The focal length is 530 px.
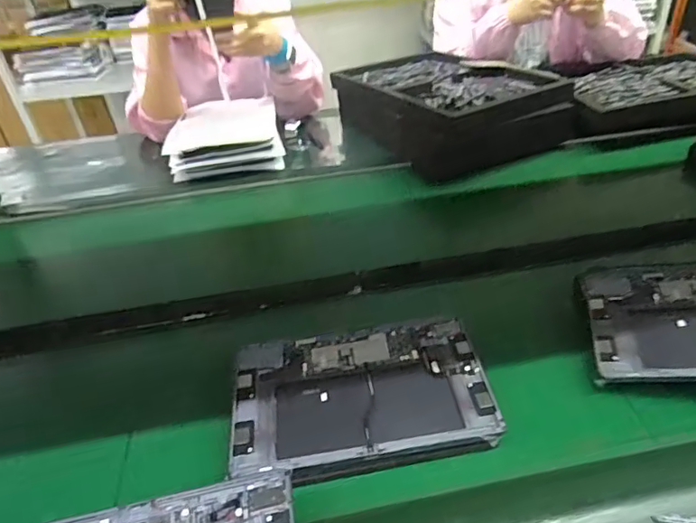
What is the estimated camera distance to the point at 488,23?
1054 mm

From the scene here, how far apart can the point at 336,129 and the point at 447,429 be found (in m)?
0.895

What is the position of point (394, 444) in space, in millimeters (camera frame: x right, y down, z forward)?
(43, 166, 469)

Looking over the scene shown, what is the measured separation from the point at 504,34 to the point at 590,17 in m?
0.162

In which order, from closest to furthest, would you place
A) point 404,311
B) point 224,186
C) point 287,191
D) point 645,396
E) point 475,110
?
point 645,396 < point 404,311 < point 475,110 < point 224,186 < point 287,191

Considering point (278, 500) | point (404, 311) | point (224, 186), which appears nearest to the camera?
point (278, 500)

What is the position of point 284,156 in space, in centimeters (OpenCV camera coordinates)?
(-12.1, -20.2, 103.4)

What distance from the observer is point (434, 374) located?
1.771ft

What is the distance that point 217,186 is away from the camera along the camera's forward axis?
3.356ft

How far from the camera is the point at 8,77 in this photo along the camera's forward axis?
201.9 cm

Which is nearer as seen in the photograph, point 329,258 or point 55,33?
point 329,258

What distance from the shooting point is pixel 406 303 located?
754 millimetres

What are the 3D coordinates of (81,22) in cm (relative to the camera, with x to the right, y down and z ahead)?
(-104.7, -94.2, 216.2)

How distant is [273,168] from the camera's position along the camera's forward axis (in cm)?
100.4

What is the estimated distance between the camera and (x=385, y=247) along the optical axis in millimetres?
1176

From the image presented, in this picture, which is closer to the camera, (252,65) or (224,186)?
(224,186)

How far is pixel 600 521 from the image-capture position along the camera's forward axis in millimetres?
419

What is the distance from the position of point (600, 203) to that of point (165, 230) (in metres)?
0.856

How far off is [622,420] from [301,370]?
326mm

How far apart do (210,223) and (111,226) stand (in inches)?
7.86

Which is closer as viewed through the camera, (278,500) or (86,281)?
(278,500)

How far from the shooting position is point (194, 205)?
1126 millimetres

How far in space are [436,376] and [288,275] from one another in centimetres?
74.5
